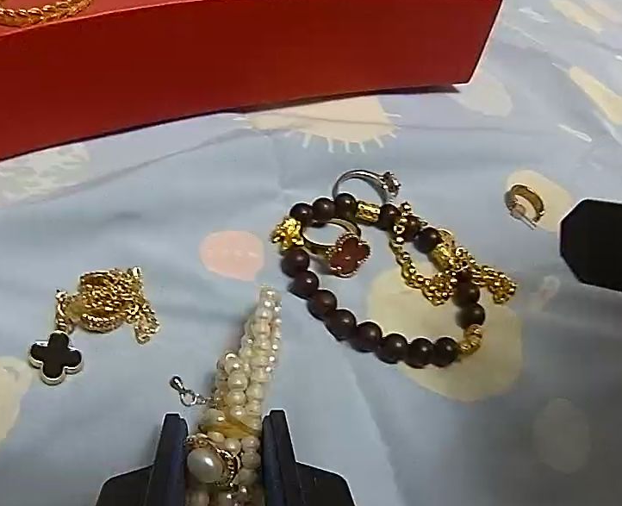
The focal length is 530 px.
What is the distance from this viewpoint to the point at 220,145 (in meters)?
0.180

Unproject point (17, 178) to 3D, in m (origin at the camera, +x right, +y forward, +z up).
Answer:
(-0.097, 0.159, 0.027)

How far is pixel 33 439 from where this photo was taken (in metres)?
0.109

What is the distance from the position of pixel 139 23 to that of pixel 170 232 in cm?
6.7

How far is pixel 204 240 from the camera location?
0.158m

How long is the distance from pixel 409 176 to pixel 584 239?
9.5cm

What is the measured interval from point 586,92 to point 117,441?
29.9 centimetres

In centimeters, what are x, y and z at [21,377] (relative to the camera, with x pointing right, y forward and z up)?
(-7.3, 11.8, -3.1)

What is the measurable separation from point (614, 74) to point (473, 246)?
0.259 m

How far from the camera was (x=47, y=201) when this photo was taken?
0.499 ft

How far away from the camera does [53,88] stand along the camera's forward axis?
152 mm

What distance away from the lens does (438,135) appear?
0.215 meters

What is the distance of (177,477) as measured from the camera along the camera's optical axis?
9.3 cm

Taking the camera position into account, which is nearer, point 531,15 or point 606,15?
point 531,15

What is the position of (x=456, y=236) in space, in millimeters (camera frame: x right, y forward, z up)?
(51, 184, 6)

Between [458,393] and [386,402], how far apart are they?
0.023m

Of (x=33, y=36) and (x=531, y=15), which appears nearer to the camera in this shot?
(x=33, y=36)

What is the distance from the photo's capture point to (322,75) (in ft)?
0.664

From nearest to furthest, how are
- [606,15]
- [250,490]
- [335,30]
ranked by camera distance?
[250,490], [335,30], [606,15]

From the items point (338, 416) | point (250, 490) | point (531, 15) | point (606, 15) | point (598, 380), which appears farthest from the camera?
point (606, 15)

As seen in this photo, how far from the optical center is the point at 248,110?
20.1 cm

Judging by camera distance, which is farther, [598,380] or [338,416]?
[598,380]

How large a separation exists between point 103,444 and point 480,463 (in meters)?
0.099
